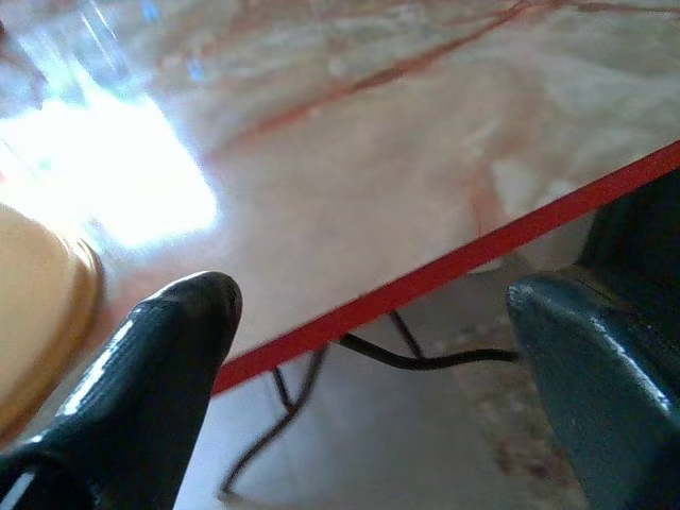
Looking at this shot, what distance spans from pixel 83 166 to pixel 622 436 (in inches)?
11.74

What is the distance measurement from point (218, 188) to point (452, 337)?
770 mm

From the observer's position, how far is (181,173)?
235 millimetres

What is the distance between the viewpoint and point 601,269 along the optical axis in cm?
89.6

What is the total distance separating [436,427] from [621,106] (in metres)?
0.742

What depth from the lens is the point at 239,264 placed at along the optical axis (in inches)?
7.00

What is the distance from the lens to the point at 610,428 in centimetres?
6.8

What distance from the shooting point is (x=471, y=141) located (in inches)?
7.87

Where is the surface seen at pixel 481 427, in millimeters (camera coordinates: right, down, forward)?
(269, 331, 803)

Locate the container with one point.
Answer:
(37, 308)

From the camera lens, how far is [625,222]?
80.6 cm

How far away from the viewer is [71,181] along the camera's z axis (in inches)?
10.14

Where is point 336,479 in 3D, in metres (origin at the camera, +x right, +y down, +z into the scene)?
(-0.006, 0.424, 0.793)

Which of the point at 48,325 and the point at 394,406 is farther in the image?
the point at 394,406

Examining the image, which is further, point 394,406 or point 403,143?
point 394,406

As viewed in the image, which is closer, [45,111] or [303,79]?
[303,79]

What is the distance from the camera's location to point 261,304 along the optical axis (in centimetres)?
16.1

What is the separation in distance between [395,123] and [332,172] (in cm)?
4.7
